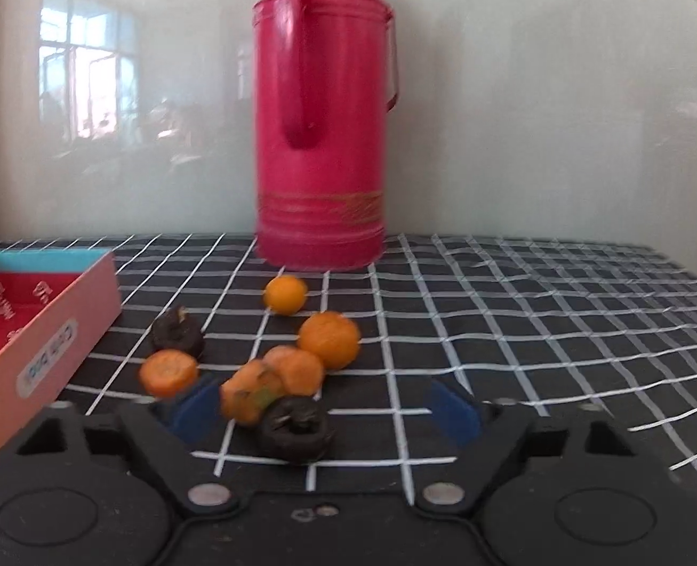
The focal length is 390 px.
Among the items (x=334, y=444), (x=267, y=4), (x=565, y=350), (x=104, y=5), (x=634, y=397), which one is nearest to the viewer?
(x=334, y=444)

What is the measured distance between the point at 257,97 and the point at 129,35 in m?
0.27

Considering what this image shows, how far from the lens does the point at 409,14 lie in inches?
16.86

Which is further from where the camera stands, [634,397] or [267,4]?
[267,4]

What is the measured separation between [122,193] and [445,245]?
0.46m

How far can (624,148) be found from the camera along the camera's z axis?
496 millimetres

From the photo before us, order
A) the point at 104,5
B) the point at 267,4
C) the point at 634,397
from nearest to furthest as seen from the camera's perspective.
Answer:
the point at 634,397
the point at 267,4
the point at 104,5

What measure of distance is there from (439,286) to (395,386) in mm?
160

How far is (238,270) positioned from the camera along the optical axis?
397 millimetres

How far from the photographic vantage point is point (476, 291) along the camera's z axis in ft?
1.20

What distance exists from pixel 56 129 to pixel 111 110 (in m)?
0.11

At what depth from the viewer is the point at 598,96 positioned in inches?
18.36

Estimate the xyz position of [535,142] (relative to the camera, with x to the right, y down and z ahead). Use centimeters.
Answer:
(26.8, -19.9, 49.6)

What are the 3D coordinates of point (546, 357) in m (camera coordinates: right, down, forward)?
(0.148, 0.055, 0.267)

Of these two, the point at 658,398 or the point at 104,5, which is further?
the point at 104,5

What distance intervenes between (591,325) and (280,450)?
289 millimetres

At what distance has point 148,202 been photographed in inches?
20.05

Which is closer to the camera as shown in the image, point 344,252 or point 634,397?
point 634,397

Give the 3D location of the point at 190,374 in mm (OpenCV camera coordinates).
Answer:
(-88, 52, 206)

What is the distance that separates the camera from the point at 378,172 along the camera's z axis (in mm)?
403

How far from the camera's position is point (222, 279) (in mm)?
377

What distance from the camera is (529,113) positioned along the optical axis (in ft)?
1.58

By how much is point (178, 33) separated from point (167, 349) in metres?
0.44
